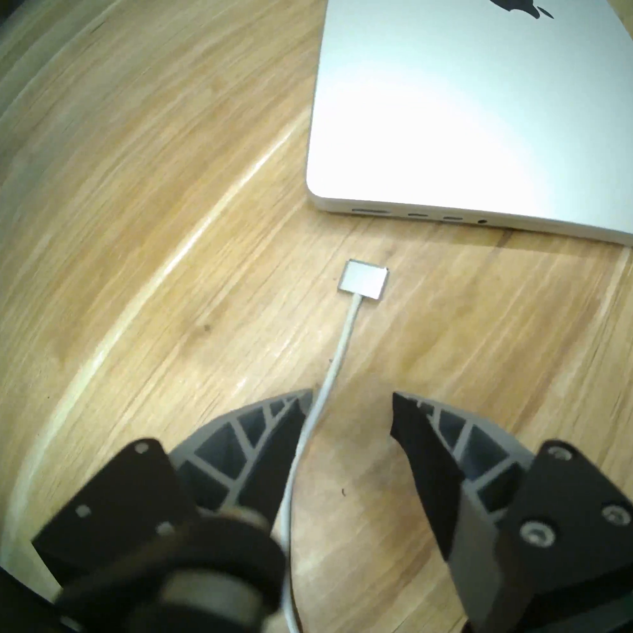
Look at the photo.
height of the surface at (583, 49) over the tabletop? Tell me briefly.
Its height is 0.017 m.
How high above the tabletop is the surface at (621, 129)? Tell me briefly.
It's 0.017 m up.
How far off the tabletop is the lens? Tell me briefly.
It's 0.126 m up.
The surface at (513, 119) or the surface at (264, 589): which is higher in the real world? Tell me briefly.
It's the surface at (264, 589).
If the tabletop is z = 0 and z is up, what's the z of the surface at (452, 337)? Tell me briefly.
Its height is 0.000 m.
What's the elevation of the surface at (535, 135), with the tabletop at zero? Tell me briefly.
It's 0.017 m up.
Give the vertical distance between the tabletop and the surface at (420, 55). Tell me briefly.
Its height is 0.017 m.
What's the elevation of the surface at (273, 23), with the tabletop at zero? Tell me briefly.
Its height is 0.000 m.
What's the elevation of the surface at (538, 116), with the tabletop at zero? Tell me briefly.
Its height is 0.017 m.
